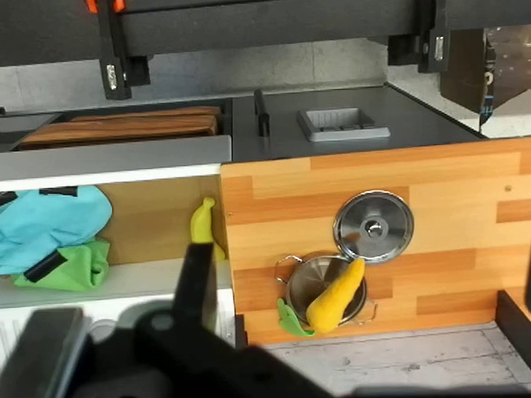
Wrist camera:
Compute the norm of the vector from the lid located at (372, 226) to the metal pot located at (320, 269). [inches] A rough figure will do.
~3 inches
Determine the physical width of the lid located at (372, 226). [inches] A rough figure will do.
~4 inches
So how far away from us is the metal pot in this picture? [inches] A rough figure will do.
~27 inches
